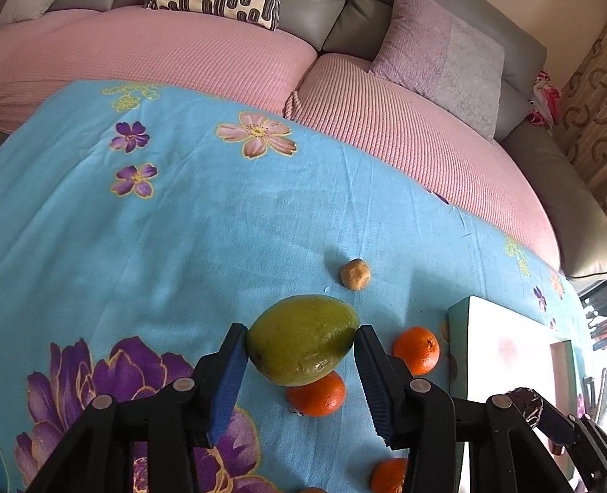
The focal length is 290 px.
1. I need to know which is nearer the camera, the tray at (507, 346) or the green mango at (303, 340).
the green mango
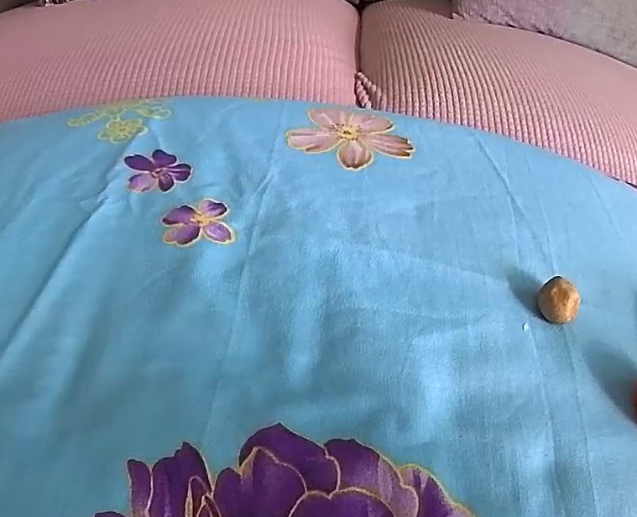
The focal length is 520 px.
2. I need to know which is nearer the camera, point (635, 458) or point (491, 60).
point (635, 458)
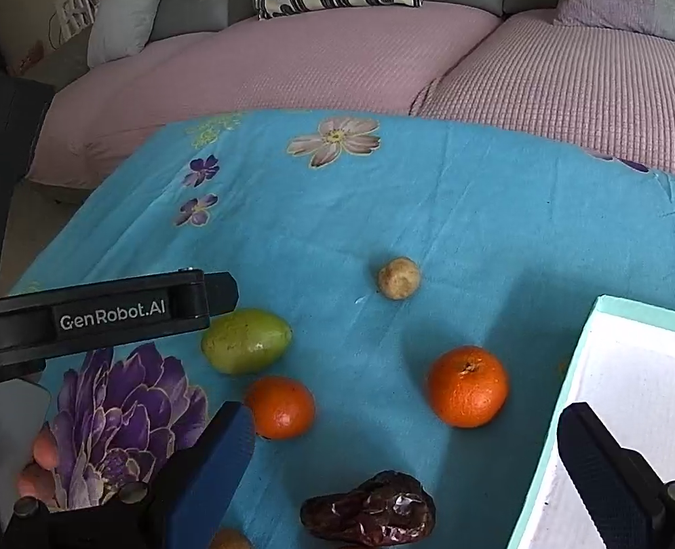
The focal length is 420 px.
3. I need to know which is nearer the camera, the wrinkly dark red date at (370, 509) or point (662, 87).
the wrinkly dark red date at (370, 509)
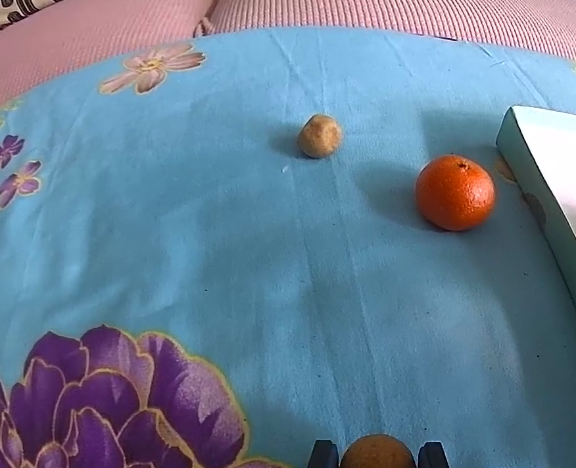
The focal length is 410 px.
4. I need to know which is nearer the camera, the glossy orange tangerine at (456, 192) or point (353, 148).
the glossy orange tangerine at (456, 192)
